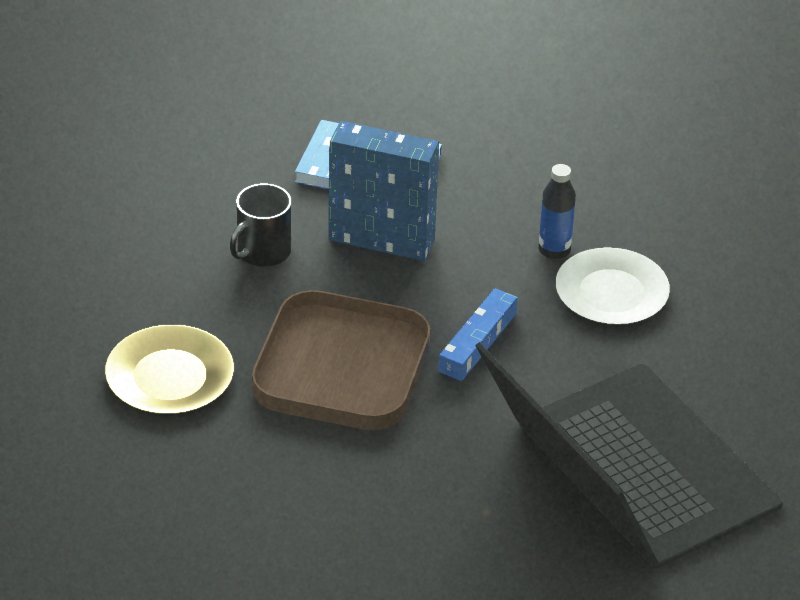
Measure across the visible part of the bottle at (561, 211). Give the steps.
Actual size ≈ 5.1 cm
Endpoints: (541, 210), (573, 212)
Size in the image = √((573 − 541)² + (212 − 210)²) = 32 px
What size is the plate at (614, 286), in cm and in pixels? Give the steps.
Actual size ≈ 17.8 cm
Endpoints: (556, 286), (668, 286)
Size in the image = 668 − 556 = 112 px
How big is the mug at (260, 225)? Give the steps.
Actual size ≈ 13.0 cm
Endpoints: (260, 184), (260, 265)
Size in the image = 265 − 184 = 81 px
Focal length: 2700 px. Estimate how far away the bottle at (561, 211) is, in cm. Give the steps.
Depth = focal length × actual size ÷ size in the image = 2700 × 5.1 ÷ 32 = 430.3 cm
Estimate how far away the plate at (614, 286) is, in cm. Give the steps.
Depth = focal length × actual size ÷ size in the image = 2700 × 17.8 ÷ 112 = 429.1 cm
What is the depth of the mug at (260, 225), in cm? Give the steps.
Depth = focal length × actual size ÷ size in the image = 2700 × 13.0 ÷ 81 = 433.3 cm
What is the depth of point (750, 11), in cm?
485.4
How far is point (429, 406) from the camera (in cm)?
408.4
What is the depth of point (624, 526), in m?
3.827
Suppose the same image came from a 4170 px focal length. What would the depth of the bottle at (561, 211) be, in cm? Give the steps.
Depth = focal length × actual size ÷ size in the image = 4170 × 5.1 ÷ 32 = 664.6 cm
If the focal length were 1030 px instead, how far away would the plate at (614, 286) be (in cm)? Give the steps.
Depth = focal length × actual size ÷ size in the image = 1030 × 17.8 ÷ 112 = 163.7 cm
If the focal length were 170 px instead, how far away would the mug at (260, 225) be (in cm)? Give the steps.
Depth = focal length × actual size ÷ size in the image = 170 × 13.0 ÷ 81 = 27.3 cm
